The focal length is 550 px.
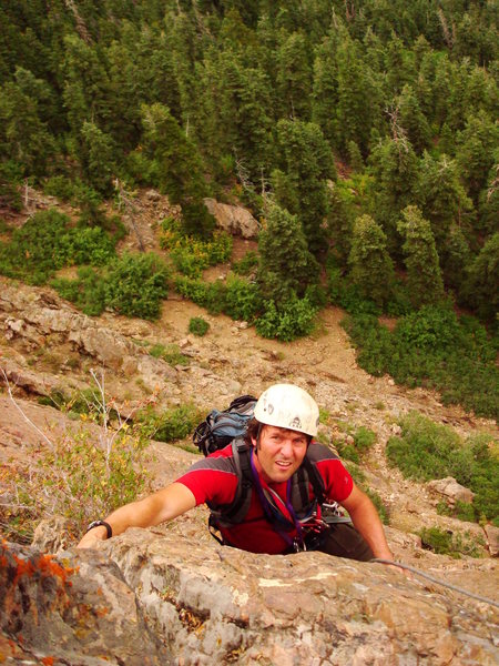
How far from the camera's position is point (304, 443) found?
4.46 meters

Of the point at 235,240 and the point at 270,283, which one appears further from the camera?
the point at 235,240

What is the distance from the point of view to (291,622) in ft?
11.2

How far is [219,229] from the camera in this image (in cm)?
3158

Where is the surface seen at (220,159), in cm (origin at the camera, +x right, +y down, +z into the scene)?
(-182, -1075, 3384)

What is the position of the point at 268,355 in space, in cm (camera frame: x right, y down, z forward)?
(91, 107, 2561)

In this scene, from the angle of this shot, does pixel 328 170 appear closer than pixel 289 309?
No

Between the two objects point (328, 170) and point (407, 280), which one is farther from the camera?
point (328, 170)

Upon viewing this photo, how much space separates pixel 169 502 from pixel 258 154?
31.6m

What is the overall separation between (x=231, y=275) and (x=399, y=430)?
478 inches

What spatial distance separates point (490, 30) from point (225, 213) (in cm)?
5058

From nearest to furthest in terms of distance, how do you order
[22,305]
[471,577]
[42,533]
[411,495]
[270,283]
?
[42,533] < [471,577] < [411,495] < [22,305] < [270,283]

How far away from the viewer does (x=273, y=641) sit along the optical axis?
11.0 feet

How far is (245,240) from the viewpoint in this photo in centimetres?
3228

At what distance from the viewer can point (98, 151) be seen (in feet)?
100

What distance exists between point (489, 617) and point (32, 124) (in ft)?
112

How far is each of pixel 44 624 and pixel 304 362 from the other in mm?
23343

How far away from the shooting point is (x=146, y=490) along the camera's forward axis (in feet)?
32.9

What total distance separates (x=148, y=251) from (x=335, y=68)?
25.3 meters

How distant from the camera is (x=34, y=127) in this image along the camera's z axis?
31891 millimetres

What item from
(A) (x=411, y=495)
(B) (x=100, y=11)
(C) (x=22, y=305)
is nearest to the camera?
(A) (x=411, y=495)

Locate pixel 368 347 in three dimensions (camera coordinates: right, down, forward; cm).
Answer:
(579, 73, 2653)

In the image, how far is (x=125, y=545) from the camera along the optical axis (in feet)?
12.5
